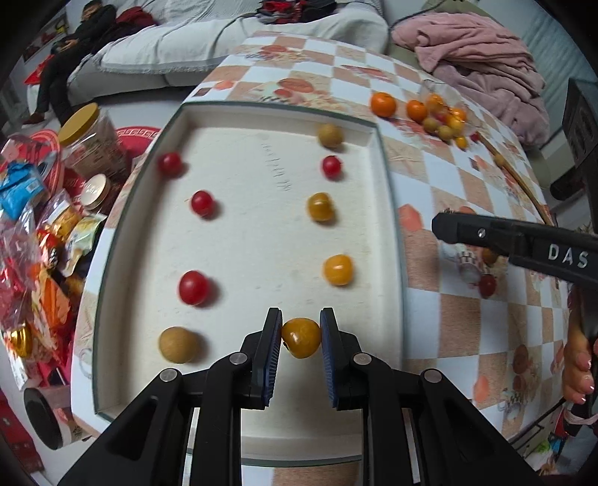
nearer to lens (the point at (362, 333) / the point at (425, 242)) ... the point at (362, 333)
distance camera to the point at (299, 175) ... 20.1 cm
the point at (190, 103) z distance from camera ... 18.0 cm
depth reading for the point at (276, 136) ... 21.7 cm
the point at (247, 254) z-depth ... 16.8 cm
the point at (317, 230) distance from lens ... 18.4 cm
